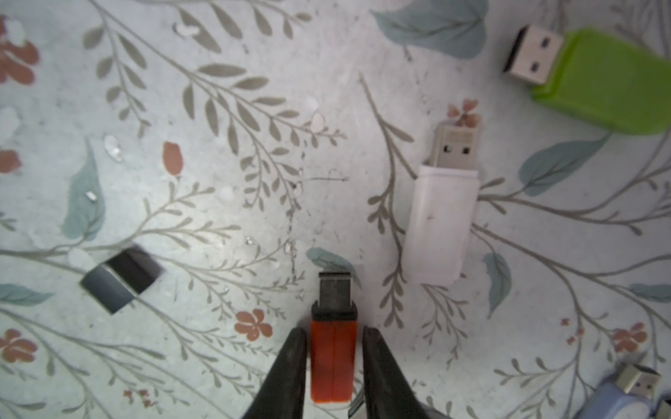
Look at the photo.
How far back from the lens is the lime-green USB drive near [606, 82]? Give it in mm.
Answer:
Around 71 millimeters
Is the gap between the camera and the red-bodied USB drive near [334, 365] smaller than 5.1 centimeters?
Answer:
No
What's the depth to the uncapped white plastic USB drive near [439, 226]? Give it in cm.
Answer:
Around 7.9 centimeters
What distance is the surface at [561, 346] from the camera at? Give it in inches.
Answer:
Around 4.3 inches
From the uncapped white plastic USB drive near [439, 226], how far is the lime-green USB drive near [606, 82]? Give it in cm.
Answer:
Around 6.2 centimeters
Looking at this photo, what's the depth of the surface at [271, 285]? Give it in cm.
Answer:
Around 9.1 centimeters
